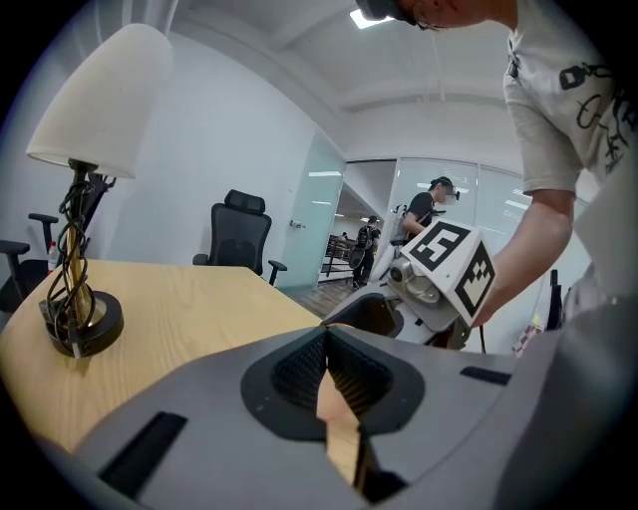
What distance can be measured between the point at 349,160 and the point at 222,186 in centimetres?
199.2

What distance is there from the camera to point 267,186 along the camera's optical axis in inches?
60.09

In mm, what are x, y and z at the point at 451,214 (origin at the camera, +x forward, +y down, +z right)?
(1438, -469, 1526)

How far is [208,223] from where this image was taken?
1185 millimetres

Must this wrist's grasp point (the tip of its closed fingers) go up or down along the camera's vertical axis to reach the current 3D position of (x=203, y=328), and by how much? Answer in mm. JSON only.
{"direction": "down", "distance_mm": 71}

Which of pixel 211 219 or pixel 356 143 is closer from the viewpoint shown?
pixel 211 219

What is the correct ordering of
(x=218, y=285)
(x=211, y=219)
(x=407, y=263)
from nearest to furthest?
1. (x=407, y=263)
2. (x=218, y=285)
3. (x=211, y=219)

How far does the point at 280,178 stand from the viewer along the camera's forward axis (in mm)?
1610

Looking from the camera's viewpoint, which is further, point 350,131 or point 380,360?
point 350,131

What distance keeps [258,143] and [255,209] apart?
750 millimetres

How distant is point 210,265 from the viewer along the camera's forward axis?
102.3cm

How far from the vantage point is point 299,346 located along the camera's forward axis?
7.8 cm

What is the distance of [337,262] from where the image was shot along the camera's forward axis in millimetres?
3942

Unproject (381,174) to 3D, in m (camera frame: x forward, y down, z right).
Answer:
(2.556, -1.503, 1.118)

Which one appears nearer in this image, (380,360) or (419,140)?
(380,360)

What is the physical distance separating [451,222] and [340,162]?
2.586 m

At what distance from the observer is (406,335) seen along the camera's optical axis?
112mm

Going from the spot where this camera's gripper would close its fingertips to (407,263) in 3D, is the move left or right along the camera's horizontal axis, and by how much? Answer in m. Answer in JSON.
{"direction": "right", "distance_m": 0.083}

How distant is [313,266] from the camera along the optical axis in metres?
2.411

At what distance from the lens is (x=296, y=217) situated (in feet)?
6.332

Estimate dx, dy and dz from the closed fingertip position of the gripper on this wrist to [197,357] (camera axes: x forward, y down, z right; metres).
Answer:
(0.035, 0.085, -0.175)

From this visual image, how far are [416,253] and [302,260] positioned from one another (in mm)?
2095

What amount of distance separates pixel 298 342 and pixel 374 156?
261.9 centimetres

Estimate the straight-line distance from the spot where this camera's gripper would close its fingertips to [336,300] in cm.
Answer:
242.3

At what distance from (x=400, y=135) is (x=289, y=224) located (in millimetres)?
2119

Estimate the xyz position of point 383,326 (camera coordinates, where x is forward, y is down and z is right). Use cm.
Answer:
(18.4, 9.7, 8.2)

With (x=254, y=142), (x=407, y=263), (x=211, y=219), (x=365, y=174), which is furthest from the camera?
(x=365, y=174)
